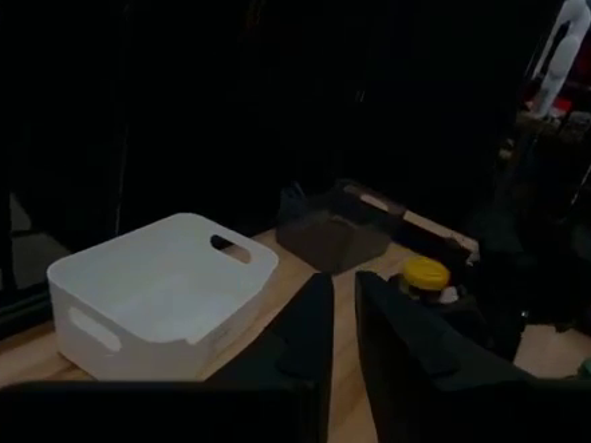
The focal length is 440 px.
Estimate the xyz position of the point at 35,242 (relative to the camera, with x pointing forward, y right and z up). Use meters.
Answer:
(1.884, -1.122, -0.093)

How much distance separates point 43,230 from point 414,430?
2201 mm

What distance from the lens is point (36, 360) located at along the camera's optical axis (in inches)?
14.83

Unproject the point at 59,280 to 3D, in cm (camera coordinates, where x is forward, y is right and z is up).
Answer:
(36.8, -19.9, -5.0)

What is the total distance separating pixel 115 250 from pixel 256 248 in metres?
0.145

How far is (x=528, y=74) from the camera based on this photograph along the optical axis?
1230 millimetres

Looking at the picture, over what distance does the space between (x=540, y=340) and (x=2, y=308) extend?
649mm

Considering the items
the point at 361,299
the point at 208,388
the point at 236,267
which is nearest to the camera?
the point at 208,388

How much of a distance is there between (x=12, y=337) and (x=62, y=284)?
0.255ft

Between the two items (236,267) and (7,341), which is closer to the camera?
(7,341)

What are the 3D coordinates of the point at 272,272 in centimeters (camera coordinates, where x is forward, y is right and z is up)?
(46.1, -2.4, -5.4)

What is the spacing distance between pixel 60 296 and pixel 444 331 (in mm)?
346

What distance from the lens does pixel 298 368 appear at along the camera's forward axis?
0.060m

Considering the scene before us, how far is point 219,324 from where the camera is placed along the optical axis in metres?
0.386

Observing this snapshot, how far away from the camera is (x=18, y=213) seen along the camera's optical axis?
200.3 cm

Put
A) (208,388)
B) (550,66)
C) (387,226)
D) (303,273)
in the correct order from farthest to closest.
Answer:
(550,66) > (387,226) > (303,273) > (208,388)

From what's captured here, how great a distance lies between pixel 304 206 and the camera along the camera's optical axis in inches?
24.69

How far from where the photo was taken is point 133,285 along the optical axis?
468 millimetres

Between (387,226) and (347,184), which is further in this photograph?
(347,184)

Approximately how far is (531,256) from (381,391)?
1.306 feet

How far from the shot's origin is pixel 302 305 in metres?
0.083

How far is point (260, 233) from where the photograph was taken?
0.685 m

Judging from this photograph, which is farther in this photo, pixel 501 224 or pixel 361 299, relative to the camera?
pixel 501 224
